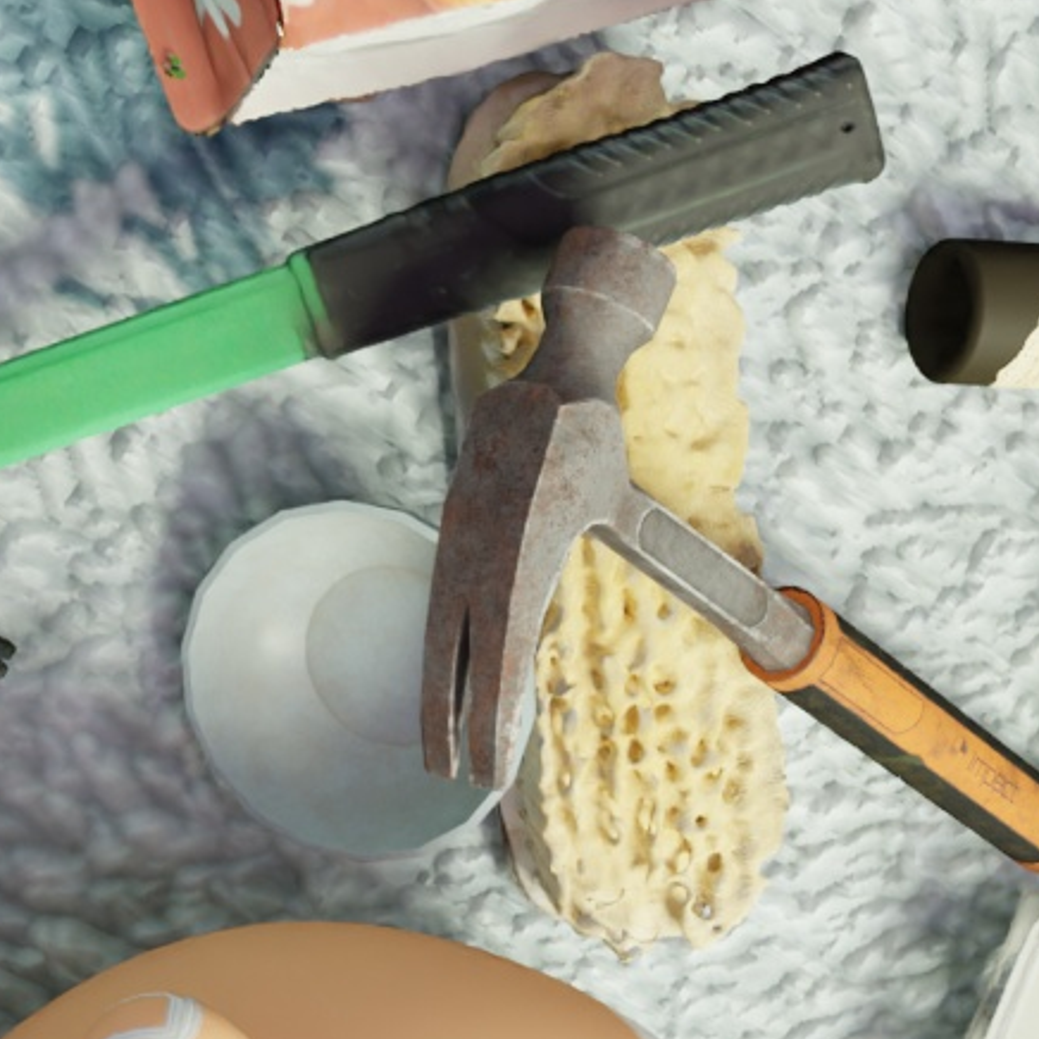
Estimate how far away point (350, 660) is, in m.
0.619
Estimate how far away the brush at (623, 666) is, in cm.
65.7
